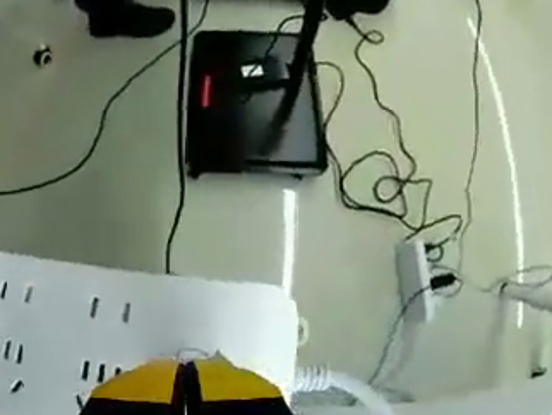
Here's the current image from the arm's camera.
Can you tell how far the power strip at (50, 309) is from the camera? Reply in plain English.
That's 114 mm.
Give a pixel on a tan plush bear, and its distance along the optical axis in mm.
I can't spot any tan plush bear.
